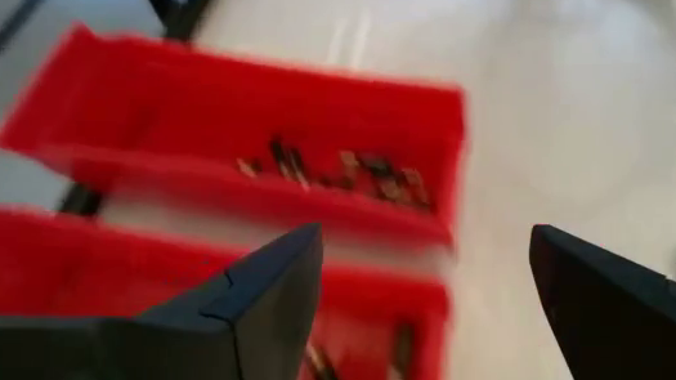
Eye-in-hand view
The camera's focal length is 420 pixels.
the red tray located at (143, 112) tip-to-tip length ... 29.7cm.
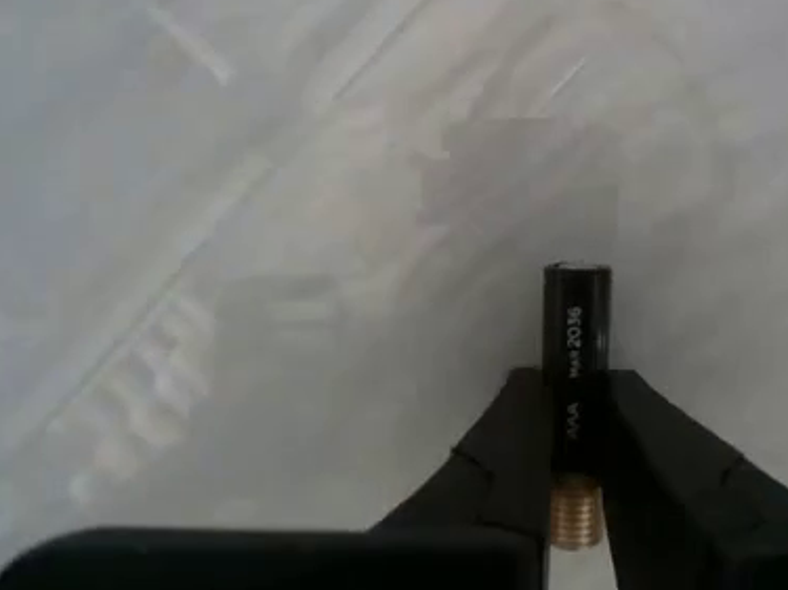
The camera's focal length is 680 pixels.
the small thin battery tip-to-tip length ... 2.9cm.
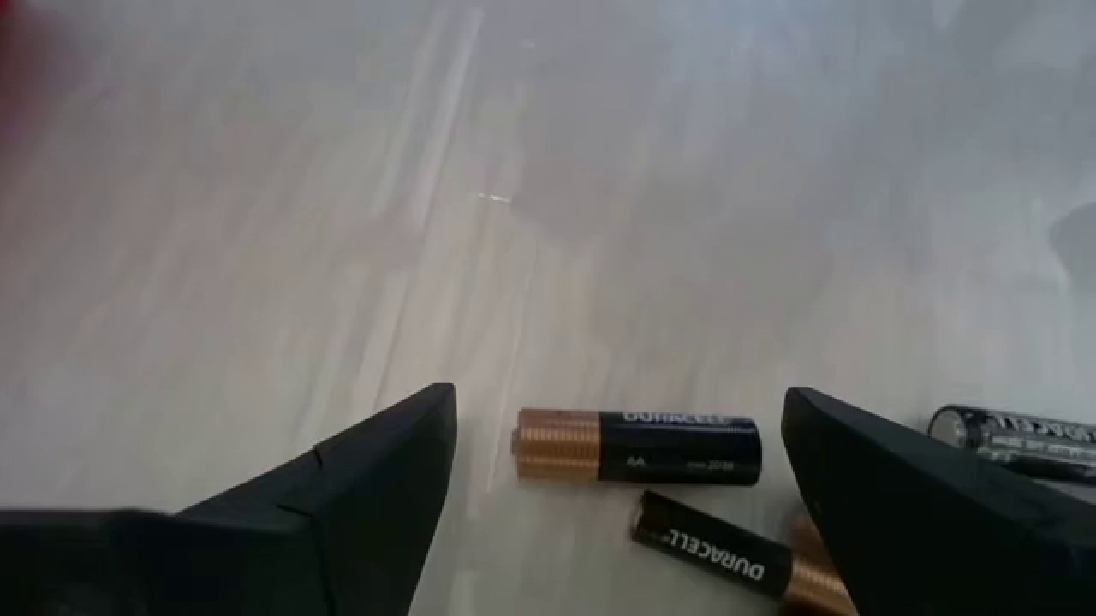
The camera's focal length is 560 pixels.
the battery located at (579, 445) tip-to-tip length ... 5.1cm.
